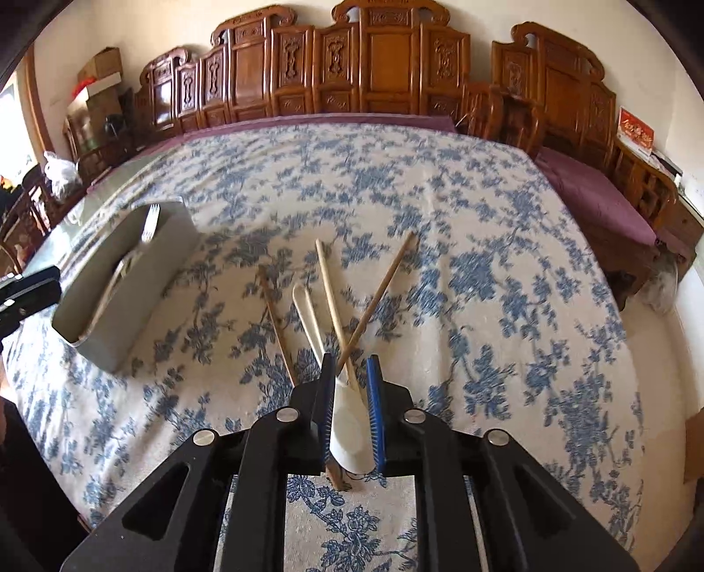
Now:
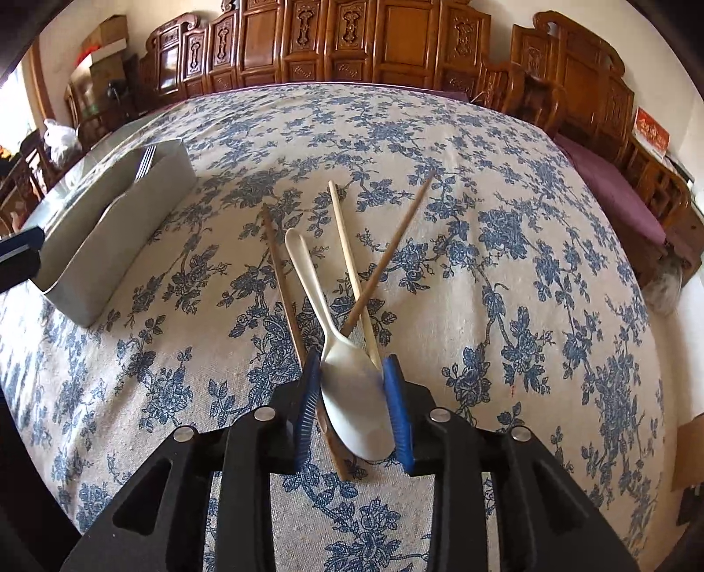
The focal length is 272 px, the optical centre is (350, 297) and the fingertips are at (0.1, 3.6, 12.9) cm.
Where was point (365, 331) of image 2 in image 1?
[349, 375]
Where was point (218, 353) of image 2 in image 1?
[232, 396]
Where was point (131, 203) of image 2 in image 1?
[144, 264]
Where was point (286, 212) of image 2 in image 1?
[280, 271]
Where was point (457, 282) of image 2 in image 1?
[426, 329]
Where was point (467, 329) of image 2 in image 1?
[433, 369]
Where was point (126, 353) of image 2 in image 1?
[152, 396]
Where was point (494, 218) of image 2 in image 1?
[465, 262]
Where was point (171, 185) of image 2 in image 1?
[177, 246]
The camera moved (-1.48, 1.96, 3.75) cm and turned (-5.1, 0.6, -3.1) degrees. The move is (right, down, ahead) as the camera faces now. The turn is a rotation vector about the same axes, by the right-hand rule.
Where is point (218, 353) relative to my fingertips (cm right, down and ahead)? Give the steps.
Same point in image 1: (232, 396)
Lens distortion: too large to triangulate
Depth by eye ≈ 14.3 cm
Right of the camera ≈ -7.7 cm
Down from the camera ≈ 3.3 cm
Offset = (right, down, depth) - fingertips = (-7.7, 3.3, 14.3) - (0.1, 3.6, 12.9) = (-7.8, -0.3, 1.4) cm
Would closing now pinch that exact spot? no
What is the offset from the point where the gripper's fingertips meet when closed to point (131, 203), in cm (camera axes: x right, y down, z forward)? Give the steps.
Same point in image 1: (144, 264)
Lens distortion: too large to triangulate
Depth by eye ≈ 16.6 cm
Right of the camera ≈ -18.8 cm
Down from the camera ≈ -8.1 cm
Offset = (right, down, depth) - fingertips = (-18.8, -8.1, 16.6) - (0.1, 3.6, 12.9) = (-18.9, -11.7, 3.7) cm
Would closing now pinch that exact spot? no
